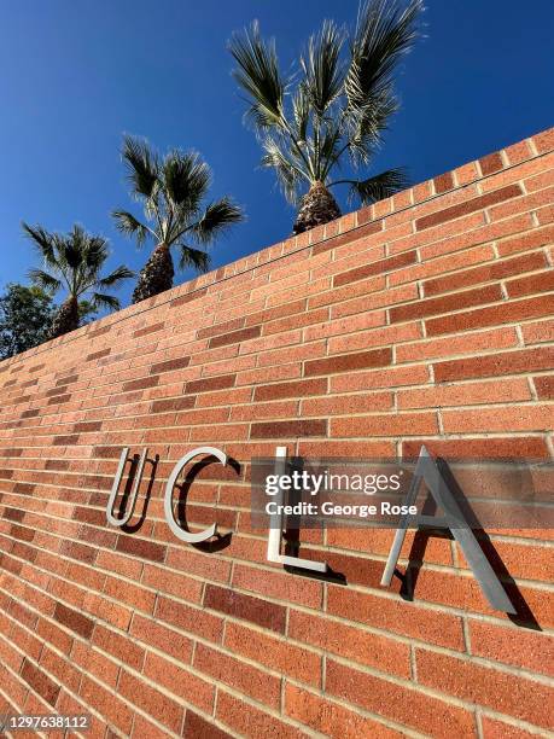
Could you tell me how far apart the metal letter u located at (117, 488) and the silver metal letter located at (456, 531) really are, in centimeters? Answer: It comes to 109.4 cm.
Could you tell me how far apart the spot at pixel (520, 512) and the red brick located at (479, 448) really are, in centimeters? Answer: It comes to 13.9 cm.
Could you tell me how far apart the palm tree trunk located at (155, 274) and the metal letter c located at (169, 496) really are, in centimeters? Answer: It comes to 370.7 cm.
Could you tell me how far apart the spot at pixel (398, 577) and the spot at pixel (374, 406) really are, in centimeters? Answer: It comes to 38.0 cm.
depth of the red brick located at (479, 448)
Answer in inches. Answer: The red brick located at (479, 448) sits about 34.8 in away.
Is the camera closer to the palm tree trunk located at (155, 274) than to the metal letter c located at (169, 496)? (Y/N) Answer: N
